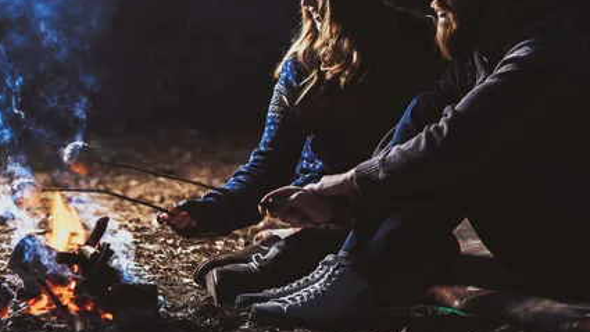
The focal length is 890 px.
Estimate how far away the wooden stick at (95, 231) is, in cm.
405.1
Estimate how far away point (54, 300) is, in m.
3.455
